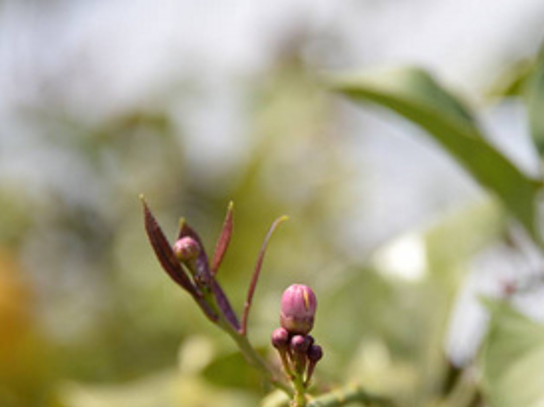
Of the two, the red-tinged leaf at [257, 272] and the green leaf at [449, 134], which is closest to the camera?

The red-tinged leaf

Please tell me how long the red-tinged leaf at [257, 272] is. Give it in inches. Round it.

1 inch

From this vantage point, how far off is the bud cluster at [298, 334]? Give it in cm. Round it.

31 centimeters

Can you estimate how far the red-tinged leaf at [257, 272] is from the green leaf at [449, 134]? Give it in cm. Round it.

11 centimeters

